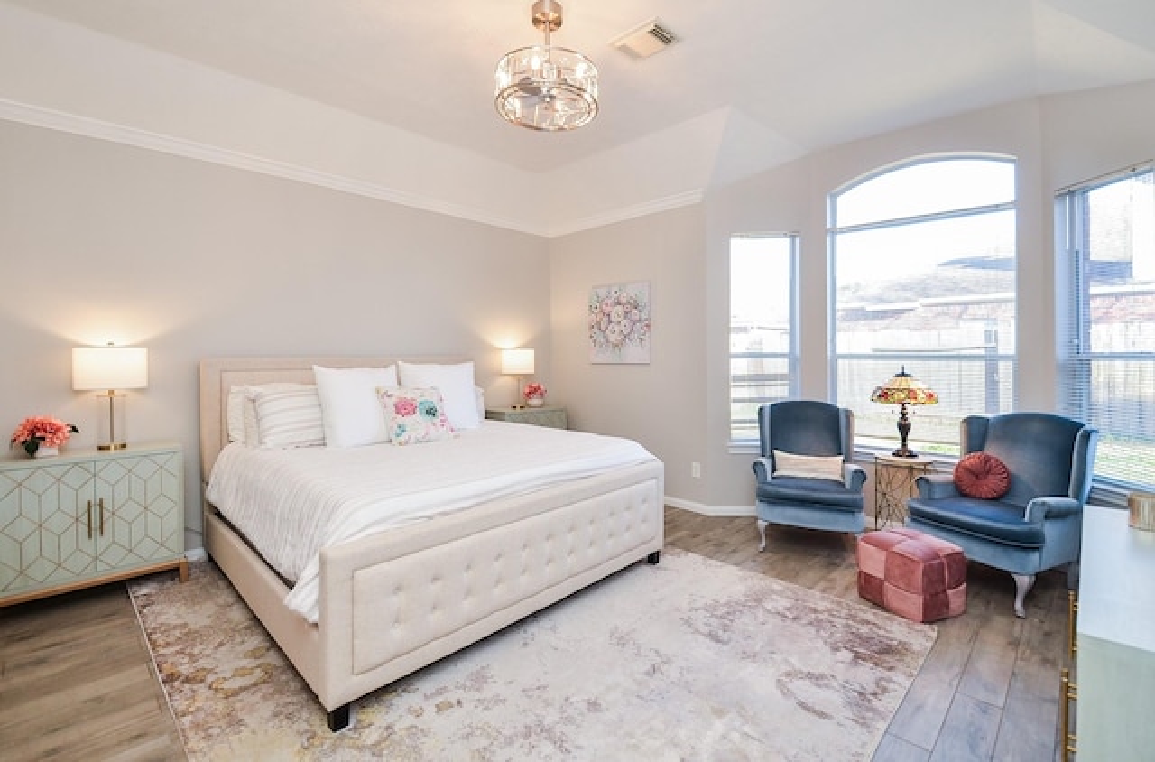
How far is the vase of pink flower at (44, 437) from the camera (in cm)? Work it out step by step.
Opposite edges: (12, 433), (79, 433)
True size ≈ 32.9 cm
Apparent size = 79 − 12 = 67 px
Focal length ≈ 520 px
Depth = focal length × true size ÷ apparent size = 520 × 32.9 ÷ 67 = 255.3 cm
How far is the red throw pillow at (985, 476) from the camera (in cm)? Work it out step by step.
Opposite edges: (952, 476), (1011, 476)
True size ≈ 33.7 cm
Apparent size = 1011 − 952 = 59 px
Depth = focal length × true size ÷ apparent size = 520 × 33.7 ÷ 59 = 297.0 cm
